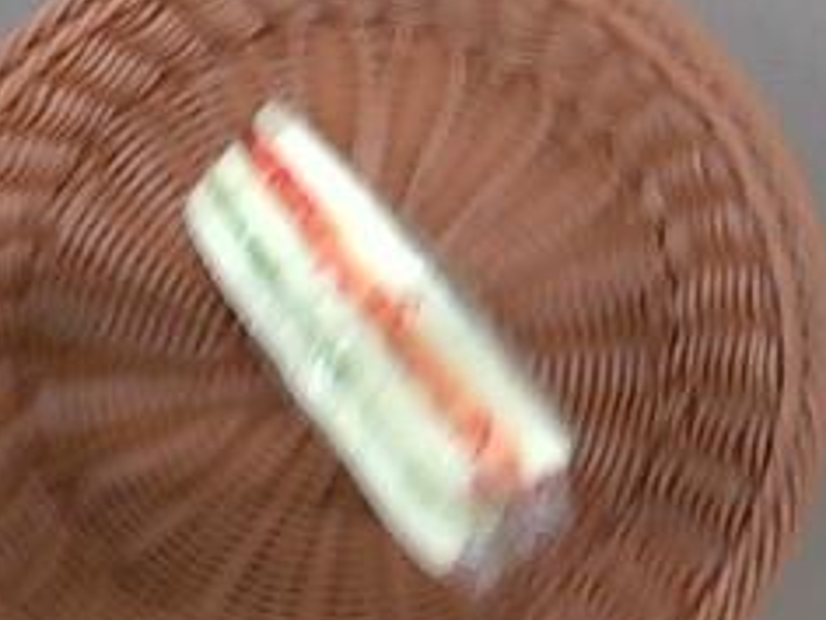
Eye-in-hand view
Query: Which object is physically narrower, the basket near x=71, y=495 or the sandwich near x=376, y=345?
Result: sandwich
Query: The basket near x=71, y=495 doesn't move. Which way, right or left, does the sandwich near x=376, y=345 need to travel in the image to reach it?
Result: left
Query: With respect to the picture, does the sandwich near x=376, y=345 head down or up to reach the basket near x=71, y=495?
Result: down
